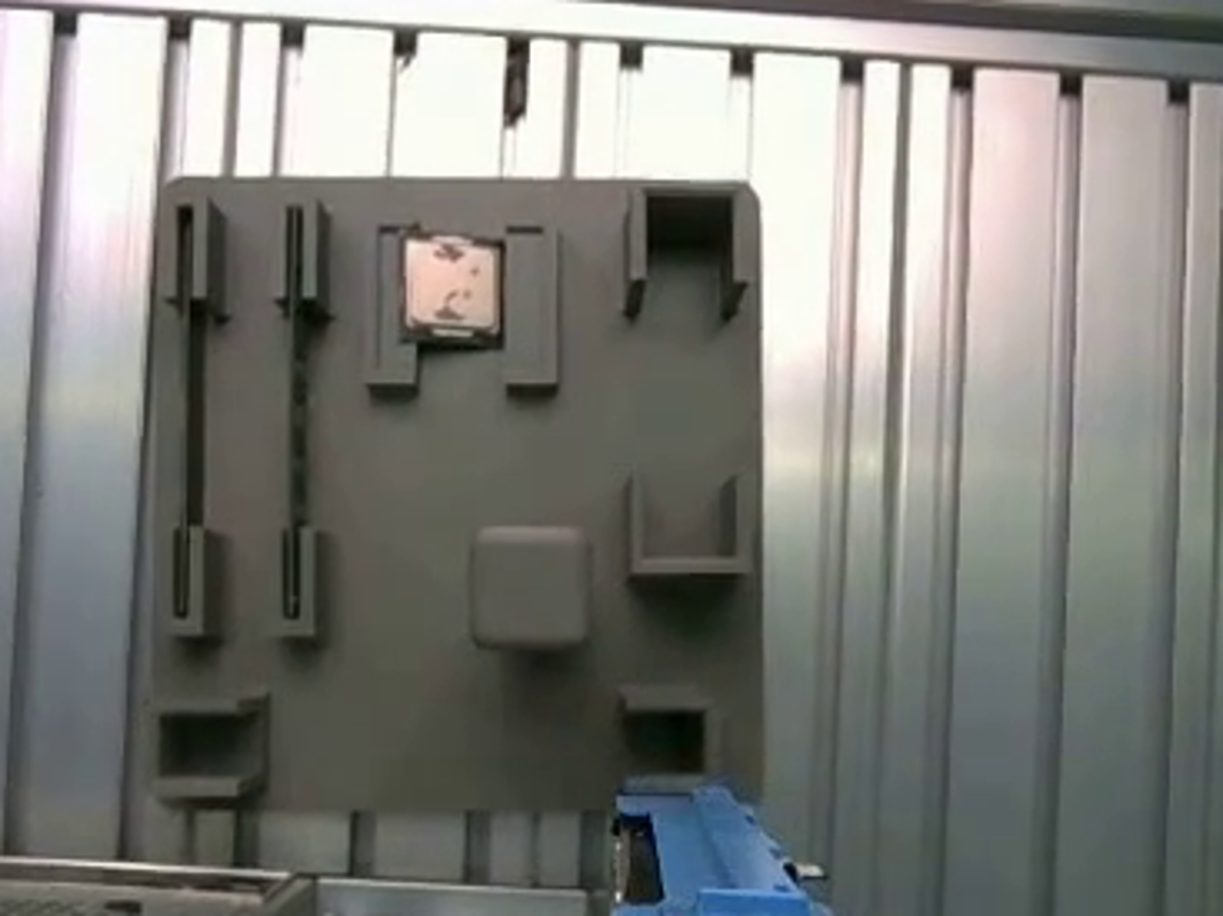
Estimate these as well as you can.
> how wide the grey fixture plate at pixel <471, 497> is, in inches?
The physical width of the grey fixture plate at pixel <471, 497> comes out to 8.1in.
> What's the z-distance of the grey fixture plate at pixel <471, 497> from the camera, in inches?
The distance from the camera to the grey fixture plate at pixel <471, 497> is 17.6in.
